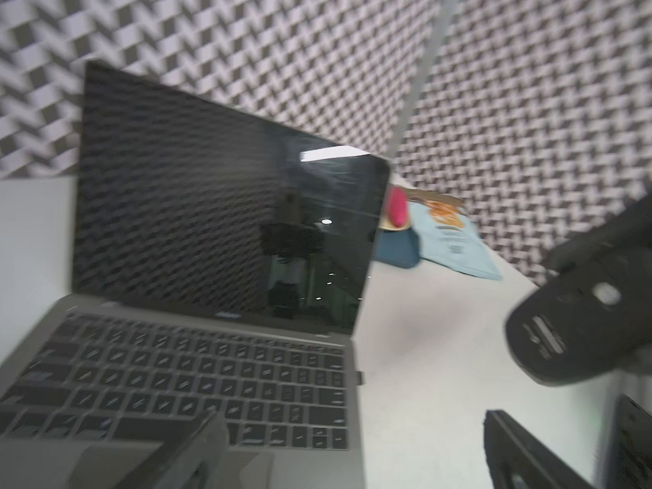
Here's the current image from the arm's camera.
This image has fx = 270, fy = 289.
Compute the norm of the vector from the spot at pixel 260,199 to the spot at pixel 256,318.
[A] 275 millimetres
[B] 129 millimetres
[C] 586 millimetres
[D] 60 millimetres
B
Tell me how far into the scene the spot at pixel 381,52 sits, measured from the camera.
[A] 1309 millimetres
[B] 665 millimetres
B
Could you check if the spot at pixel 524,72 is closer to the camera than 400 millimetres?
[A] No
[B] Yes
A
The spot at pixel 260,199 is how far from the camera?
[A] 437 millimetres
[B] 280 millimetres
B
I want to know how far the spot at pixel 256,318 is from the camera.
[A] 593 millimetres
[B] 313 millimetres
B
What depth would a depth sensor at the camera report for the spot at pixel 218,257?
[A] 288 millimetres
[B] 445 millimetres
A
